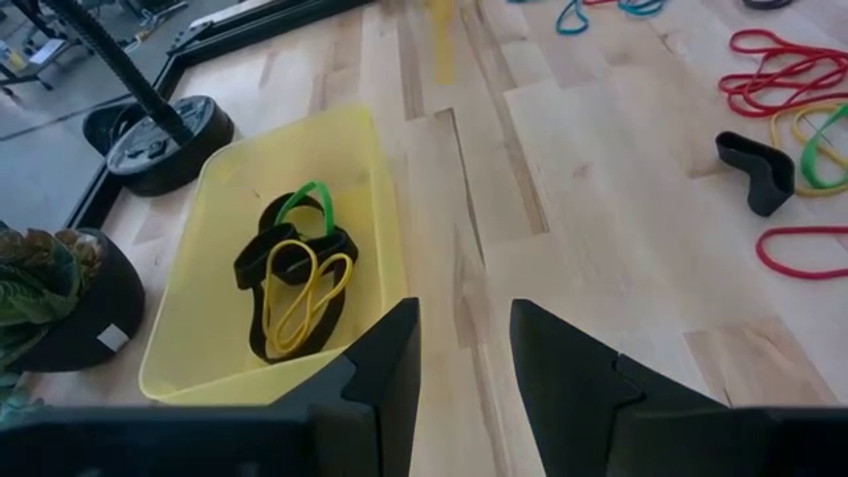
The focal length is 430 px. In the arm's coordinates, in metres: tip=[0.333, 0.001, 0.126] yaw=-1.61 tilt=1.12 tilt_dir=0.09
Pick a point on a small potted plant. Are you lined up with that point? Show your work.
Small potted plant: at (72, 290)
Going straight down, the gripper lands at: (524, 460)
Gap right in the image: about -0.246 m
Gap up in the image: about 0.094 m
Image right, in the arm's axes = (cos(yaw), sin(yaw)) = (cos(-1.61), sin(-1.61)) = (-0.039, -0.999)
Image up, in the arm's axes = (-sin(yaw), cos(yaw)) = (0.999, -0.039)
Move = gap right * image right + gap up * image up = -0.246 * (-0.039, -0.999) + 0.094 * (0.999, -0.039) = (0.104, 0.242) m
Target = tip + move = (0.333, 0.001) + (0.104, 0.242) = (0.437, 0.243) m
Distance to move = sqrt(0.104^2 + 0.242^2) = 0.263 m
Lined up (within 0.02 m)? 0.263 >= 0.02, so no
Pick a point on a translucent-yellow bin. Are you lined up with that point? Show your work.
Translucent-yellow bin: at (202, 369)
Going straight down, the gripper lands at: (524, 460)
Gap right in the image: about -0.160 m
Gap up in the image: about 0.048 m
Image right, in the arm's axes = (cos(yaw), sin(yaw)) = (cos(-1.61), sin(-1.61)) = (-0.039, -0.999)
Image up, in the arm's axes = (-sin(yaw), cos(yaw)) = (0.999, -0.039)
Move = gap right * image right + gap up * image up = -0.160 * (-0.039, -0.999) + 0.048 * (0.999, -0.039) = (0.054, 0.158) m
Target = tip + move = (0.333, 0.001) + (0.054, 0.158) = (0.387, 0.159) m
Distance to move = sqrt(0.054^2 + 0.158^2) = 0.167 m
Lined up (within 0.02 m)? 0.167 >= 0.02, so no
